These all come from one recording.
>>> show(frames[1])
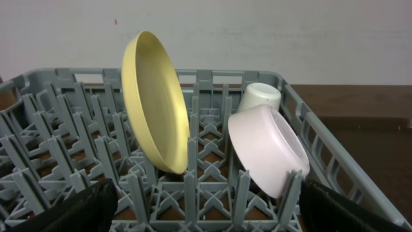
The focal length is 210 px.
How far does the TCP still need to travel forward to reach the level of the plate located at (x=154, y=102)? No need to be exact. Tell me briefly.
Still 201 millimeters.
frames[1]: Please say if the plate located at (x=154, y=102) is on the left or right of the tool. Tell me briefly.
For the plate located at (x=154, y=102), it's left.
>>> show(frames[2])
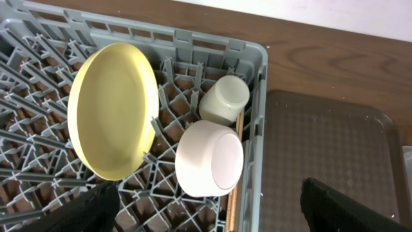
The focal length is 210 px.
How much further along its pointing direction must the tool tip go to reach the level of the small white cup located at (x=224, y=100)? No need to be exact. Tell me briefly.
226 millimeters.
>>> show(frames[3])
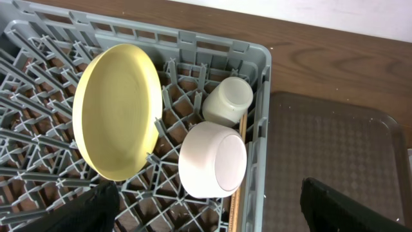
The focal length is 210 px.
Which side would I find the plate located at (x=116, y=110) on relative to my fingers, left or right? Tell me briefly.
Left, I think.
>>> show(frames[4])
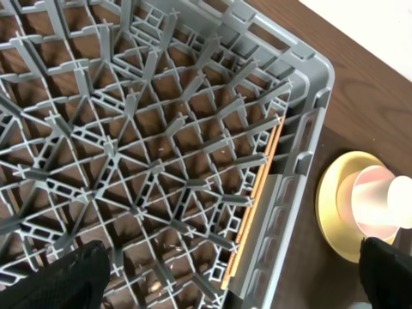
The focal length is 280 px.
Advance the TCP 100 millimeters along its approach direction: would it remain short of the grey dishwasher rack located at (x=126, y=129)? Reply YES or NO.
YES
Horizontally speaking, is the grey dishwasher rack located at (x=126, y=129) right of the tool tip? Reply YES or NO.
NO
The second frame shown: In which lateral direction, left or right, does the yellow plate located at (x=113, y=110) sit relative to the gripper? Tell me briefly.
Easy: left.
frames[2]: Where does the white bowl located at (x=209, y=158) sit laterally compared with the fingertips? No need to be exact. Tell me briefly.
Best guess: 3 millimeters right.
